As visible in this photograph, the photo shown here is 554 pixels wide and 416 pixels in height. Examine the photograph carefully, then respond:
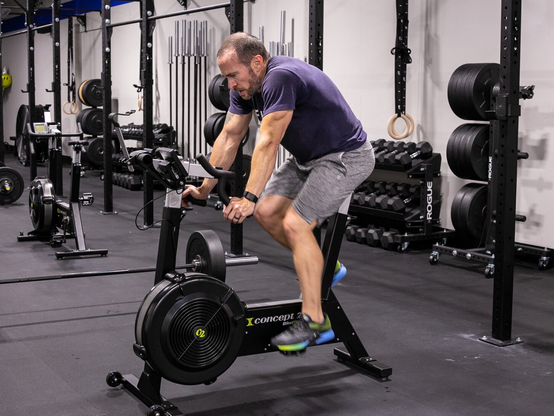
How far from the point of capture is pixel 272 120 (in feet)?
7.47

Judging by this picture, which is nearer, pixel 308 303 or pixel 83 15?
pixel 308 303

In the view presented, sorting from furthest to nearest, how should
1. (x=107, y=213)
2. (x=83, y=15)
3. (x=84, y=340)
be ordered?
(x=83, y=15), (x=107, y=213), (x=84, y=340)

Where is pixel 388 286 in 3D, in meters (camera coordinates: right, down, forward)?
(0.72, 0.50, 4.21)

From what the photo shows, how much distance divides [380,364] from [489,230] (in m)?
2.28

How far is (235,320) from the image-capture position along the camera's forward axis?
239 centimetres

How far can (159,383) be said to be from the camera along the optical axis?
235 cm

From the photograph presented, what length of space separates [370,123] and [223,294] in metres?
4.18

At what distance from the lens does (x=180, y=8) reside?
9126 mm

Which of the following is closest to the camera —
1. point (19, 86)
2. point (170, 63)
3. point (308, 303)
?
point (308, 303)

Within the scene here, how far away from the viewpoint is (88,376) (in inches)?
105

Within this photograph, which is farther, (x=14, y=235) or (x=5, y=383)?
(x=14, y=235)

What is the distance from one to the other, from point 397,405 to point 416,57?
394cm

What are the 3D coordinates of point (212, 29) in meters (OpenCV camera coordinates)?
(-0.84, -2.34, 8.56)

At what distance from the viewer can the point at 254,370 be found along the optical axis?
2.77m

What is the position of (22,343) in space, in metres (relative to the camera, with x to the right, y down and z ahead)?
(-1.20, 0.64, 3.08)

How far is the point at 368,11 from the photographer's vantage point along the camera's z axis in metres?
6.15

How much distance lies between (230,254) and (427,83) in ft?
7.45

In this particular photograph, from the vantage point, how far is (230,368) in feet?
9.14

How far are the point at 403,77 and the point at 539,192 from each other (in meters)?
1.60

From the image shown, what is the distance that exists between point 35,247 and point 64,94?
8.85 meters

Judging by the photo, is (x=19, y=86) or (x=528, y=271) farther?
(x=19, y=86)

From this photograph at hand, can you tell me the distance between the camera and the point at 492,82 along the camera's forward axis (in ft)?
15.1
